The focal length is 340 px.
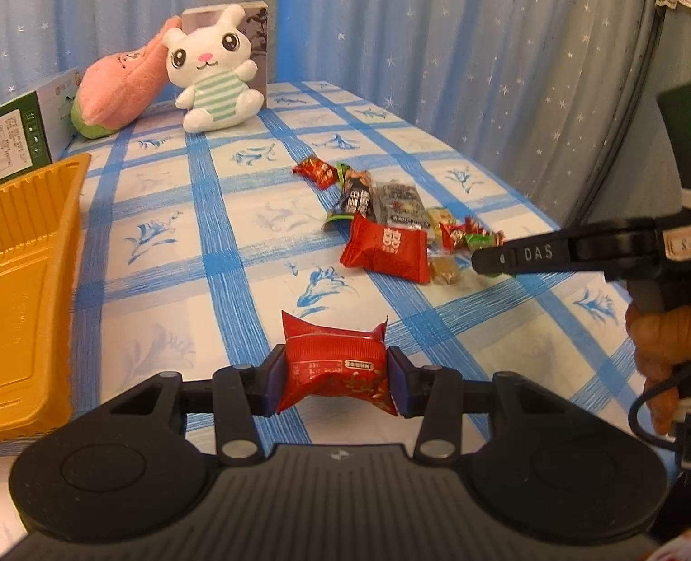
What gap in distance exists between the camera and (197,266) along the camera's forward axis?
0.243 m

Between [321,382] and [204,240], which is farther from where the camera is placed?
[204,240]

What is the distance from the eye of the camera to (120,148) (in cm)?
37.6

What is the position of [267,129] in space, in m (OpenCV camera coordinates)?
(-0.109, -0.211, 0.432)

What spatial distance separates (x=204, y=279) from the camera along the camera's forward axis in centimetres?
23.5

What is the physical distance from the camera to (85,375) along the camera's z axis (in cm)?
16.5

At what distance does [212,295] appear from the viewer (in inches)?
8.88

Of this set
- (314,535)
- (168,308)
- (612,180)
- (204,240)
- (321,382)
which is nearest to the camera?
(314,535)

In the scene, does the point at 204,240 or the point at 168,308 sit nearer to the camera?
the point at 168,308

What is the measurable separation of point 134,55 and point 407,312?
0.572 metres

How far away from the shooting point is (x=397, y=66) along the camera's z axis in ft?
2.221

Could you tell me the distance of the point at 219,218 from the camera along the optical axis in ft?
0.935

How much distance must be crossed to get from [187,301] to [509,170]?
1122 mm

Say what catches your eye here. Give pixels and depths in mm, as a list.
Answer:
- red packet [334,369]: 133 mm

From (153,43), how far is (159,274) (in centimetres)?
41.8

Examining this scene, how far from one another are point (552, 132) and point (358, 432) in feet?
3.776

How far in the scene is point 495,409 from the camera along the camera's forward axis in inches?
3.20

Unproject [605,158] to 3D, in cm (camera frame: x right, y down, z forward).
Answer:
(92.0, -41.9, 86.9)
